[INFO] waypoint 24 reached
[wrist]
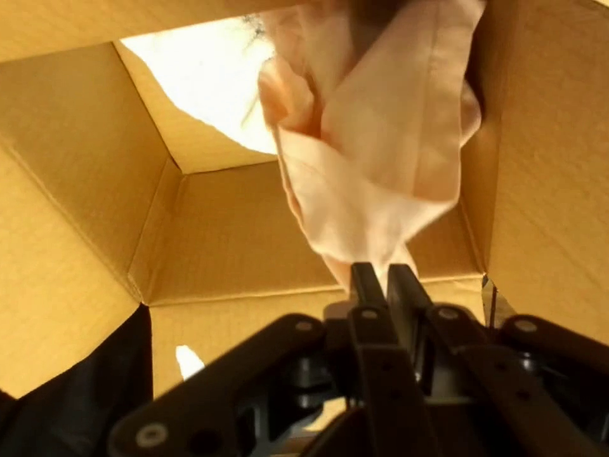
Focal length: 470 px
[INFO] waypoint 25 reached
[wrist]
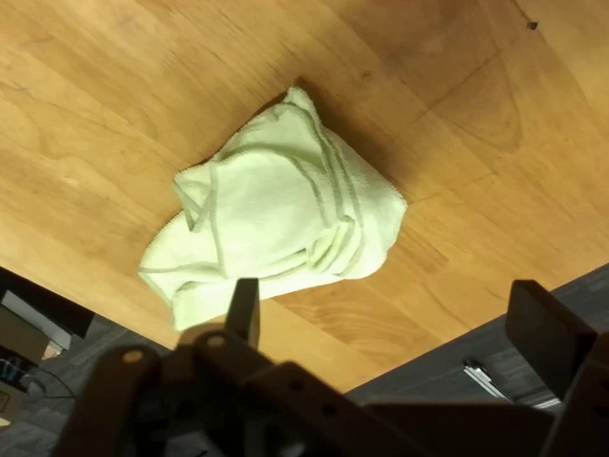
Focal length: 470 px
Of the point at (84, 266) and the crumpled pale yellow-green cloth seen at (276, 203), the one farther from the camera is the point at (84, 266).
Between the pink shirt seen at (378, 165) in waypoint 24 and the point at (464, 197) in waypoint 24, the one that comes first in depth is the pink shirt seen at (378, 165) in waypoint 24.
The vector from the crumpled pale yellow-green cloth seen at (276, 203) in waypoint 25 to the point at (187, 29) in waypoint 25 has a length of 12 centimeters.
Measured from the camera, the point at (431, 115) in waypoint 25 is 32 centimeters away.
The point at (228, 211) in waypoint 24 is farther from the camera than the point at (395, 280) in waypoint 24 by 29 centimeters.
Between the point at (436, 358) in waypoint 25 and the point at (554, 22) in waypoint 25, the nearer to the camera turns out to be the point at (554, 22) in waypoint 25.
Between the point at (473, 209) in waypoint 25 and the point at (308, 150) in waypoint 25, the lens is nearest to the point at (308, 150) in waypoint 25.
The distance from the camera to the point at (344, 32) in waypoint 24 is 20 centimeters.
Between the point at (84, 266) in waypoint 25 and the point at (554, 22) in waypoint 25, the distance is 42 centimeters.
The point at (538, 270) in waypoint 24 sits 27 centimeters from the camera.
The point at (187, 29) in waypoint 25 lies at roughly 29 centimeters from the camera.
